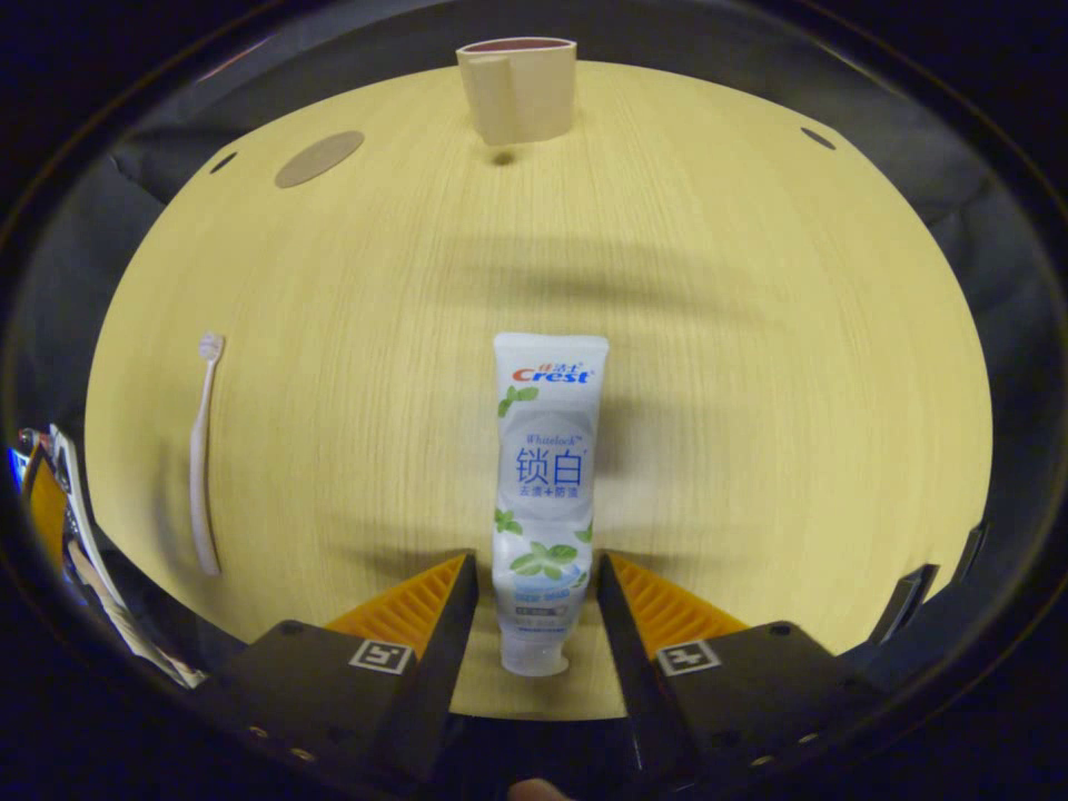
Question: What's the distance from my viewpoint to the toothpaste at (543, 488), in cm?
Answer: 10.6 centimetres

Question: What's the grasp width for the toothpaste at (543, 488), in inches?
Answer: 1.1 inches

